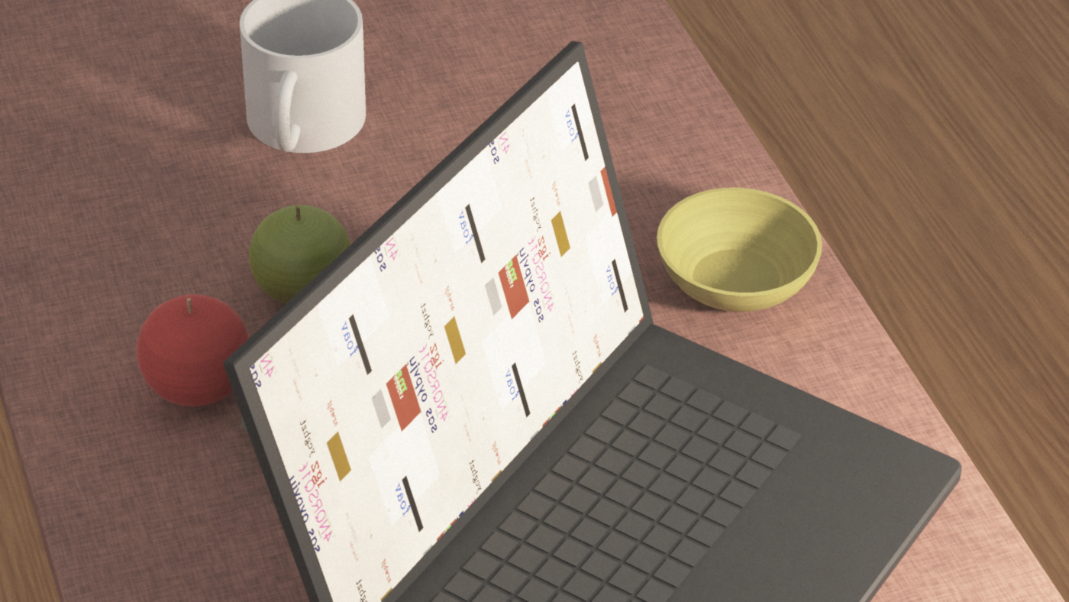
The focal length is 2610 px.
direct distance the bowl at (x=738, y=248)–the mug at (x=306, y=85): 0.31 m
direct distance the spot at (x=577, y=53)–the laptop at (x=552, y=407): 0.22 m
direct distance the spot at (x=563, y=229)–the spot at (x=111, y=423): 0.31 m
